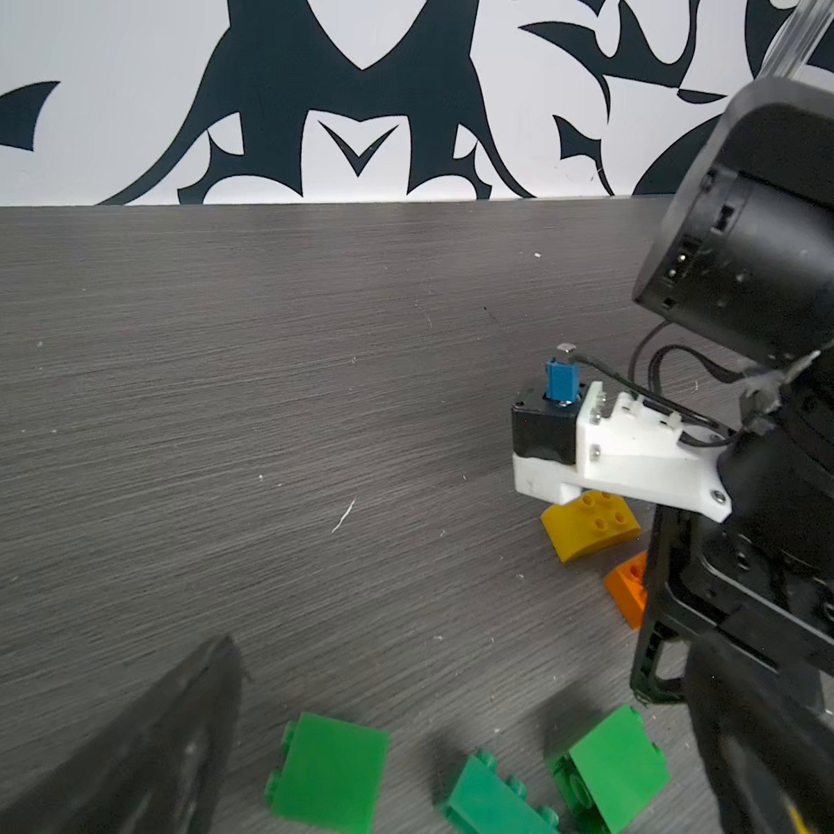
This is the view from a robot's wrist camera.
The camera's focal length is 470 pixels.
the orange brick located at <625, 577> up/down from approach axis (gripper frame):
down: 13.1cm
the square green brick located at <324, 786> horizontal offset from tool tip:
left: 5.0cm
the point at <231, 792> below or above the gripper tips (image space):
below
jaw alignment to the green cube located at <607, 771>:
right: 6.8cm, then down: 14.3cm
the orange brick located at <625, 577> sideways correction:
right: 10.5cm
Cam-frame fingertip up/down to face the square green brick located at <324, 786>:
down
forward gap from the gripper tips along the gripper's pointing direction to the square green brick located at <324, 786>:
3.6cm
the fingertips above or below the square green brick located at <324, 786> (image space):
above
